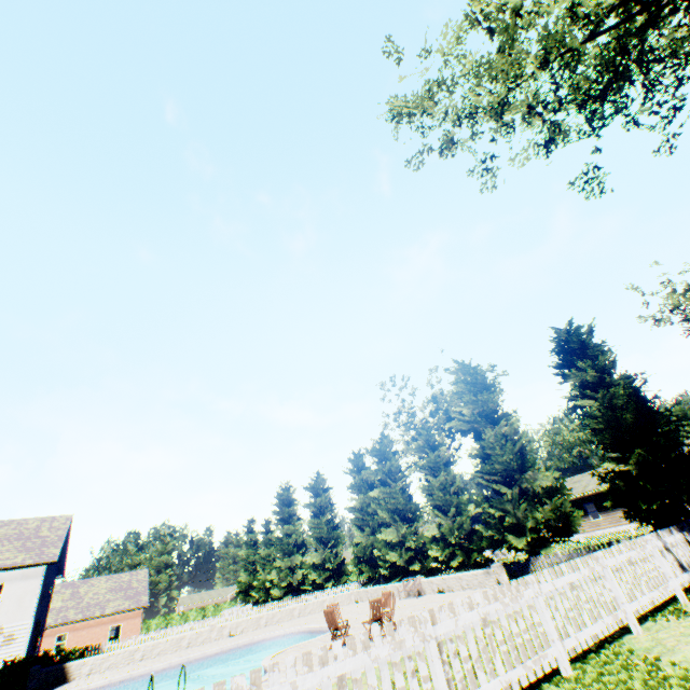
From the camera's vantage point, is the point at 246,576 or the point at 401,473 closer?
the point at 401,473

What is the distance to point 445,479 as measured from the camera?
25812 millimetres

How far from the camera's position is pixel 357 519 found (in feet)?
102

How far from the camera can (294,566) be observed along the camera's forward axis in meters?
41.9

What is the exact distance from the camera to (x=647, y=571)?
830 centimetres

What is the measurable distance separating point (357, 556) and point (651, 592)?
93.4 feet

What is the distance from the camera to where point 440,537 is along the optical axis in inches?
952

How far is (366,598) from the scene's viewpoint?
26578mm

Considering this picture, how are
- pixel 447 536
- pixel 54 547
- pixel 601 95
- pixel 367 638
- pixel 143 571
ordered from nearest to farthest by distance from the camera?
pixel 367 638, pixel 601 95, pixel 447 536, pixel 54 547, pixel 143 571

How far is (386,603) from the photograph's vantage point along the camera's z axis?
1395 centimetres

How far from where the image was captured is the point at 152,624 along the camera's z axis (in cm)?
7288

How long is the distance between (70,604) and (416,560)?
4296 centimetres

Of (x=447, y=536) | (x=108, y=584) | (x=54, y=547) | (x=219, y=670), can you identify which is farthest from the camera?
(x=108, y=584)

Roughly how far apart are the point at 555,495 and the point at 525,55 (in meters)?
21.7

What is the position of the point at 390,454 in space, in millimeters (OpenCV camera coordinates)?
(3974, 9491, 29922)

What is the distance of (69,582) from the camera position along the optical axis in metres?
43.7

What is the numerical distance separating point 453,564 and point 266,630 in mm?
12773

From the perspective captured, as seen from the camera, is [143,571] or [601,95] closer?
[601,95]

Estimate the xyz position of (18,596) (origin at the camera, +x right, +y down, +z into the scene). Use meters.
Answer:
(-23.46, 18.11, 24.81)

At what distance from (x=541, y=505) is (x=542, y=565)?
10.7 feet

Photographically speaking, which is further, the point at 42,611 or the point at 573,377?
the point at 42,611

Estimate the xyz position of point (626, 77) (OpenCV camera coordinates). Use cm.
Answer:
(919, -873, 1124)

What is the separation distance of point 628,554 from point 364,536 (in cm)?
2661
